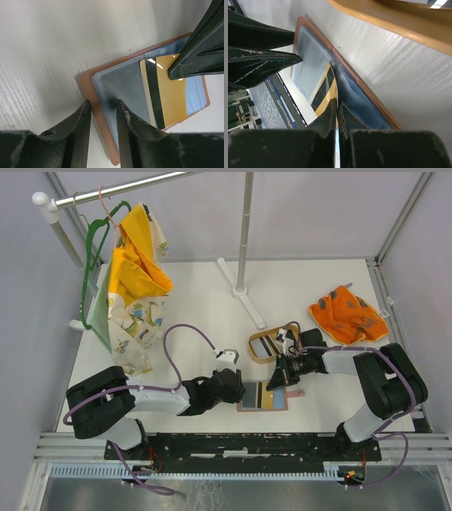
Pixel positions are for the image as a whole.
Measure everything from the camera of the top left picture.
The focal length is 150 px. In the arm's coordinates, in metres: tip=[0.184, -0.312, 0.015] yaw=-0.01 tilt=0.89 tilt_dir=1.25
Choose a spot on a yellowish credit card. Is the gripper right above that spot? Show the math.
Yellowish credit card: at (168, 94)
Going straight down, the gripper lands at: (103, 103)
Error right in the image ≈ 0.079 m
Error up in the image ≈ 0.006 m
Image right, in the arm's axes = (cos(yaw), sin(yaw)) = (cos(-0.01), sin(-0.01)) = (1.000, -0.010)
Image up, in the arm's axes = (-sin(yaw), cos(yaw)) = (0.010, 1.000)
Move = error right · image right + error up · image up = 0.079 · (1.000, -0.010) + 0.006 · (0.010, 1.000) = (0.079, 0.005) m
Goal = tip + move = (0.184, -0.312) + (0.079, 0.005) = (0.263, -0.307) m
Distance to move = √(0.079² + 0.005²) = 0.079 m
Lined up (within 0.02 m)? 0.079 ≥ 0.02, so no
